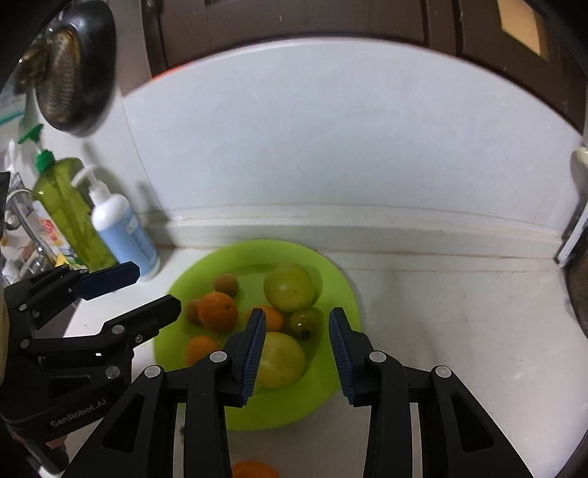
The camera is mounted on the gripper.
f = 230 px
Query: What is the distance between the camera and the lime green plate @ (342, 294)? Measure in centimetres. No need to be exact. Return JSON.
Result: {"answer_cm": 22}
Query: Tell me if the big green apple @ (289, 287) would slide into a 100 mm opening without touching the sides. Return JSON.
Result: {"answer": true}
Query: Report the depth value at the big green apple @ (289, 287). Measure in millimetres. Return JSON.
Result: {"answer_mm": 204}
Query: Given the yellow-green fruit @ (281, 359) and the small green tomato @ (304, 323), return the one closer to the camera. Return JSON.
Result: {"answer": "yellow-green fruit"}
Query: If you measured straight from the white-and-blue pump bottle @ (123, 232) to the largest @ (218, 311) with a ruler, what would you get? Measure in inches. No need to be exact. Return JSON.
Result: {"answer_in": 7}
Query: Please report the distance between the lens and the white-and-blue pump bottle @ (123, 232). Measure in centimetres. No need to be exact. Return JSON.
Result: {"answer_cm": 22}
